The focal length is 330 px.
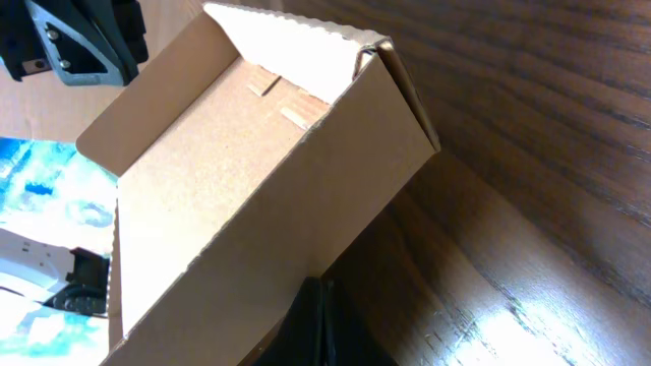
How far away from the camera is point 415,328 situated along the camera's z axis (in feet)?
0.43

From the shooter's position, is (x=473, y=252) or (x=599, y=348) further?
(x=473, y=252)

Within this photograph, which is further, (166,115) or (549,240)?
(166,115)

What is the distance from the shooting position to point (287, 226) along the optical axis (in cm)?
8.7

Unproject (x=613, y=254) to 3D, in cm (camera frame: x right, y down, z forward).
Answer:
(7.3, 1.8, 8.2)

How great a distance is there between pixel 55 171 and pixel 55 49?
874mm

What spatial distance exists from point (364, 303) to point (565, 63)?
123 millimetres

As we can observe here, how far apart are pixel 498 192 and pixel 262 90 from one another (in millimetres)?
152

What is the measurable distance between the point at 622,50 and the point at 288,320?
0.339 ft

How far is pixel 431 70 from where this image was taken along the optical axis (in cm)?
12.9

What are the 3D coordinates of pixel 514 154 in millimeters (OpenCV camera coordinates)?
(60, -9, 102)

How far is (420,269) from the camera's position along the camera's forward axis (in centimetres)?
13.1

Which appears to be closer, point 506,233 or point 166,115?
point 506,233

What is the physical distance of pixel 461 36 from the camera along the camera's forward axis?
11.8 cm

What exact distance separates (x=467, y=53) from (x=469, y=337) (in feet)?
0.33

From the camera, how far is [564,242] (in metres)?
0.09

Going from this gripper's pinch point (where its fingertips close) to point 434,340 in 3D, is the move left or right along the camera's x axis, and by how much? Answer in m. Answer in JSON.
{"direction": "right", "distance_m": 0.043}

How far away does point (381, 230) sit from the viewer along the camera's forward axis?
0.491 ft

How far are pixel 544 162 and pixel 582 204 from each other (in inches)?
0.59

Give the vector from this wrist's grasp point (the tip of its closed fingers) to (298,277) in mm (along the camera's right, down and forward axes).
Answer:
(-7, -7, 1)

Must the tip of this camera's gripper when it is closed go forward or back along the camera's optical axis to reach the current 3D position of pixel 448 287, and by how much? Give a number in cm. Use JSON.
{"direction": "forward", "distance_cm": 2.6}

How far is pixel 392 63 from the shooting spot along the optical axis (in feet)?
0.27

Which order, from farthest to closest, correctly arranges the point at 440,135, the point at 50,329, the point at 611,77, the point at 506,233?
the point at 50,329
the point at 440,135
the point at 506,233
the point at 611,77

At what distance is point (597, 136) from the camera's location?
0.09 m

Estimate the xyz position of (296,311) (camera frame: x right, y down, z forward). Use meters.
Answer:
(-0.006, 0.030, 0.075)

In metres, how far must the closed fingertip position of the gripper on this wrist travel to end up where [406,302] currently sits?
0.06

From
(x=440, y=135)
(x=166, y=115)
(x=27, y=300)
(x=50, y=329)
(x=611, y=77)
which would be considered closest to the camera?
(x=611, y=77)
